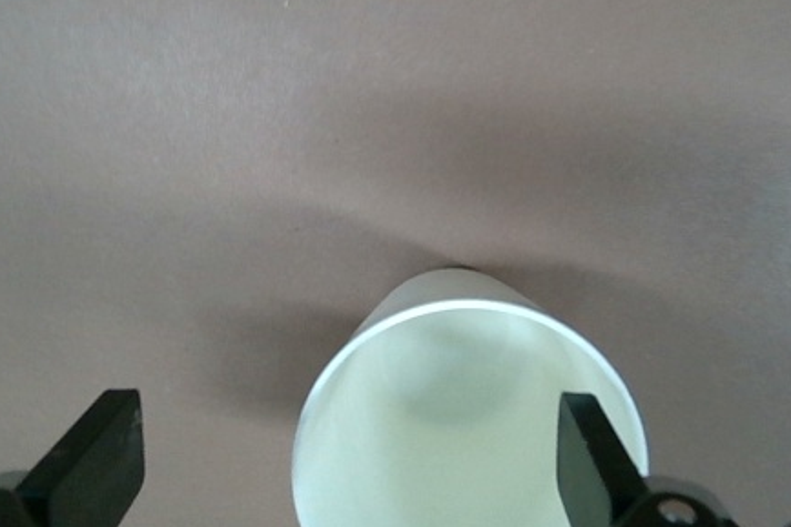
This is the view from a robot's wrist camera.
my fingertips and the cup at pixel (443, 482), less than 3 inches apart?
yes

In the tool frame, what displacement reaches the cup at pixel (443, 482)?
1.0 inches right / 1.3 inches down / 1.4 inches forward

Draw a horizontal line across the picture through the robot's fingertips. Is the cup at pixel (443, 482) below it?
yes

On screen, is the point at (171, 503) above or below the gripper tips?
below

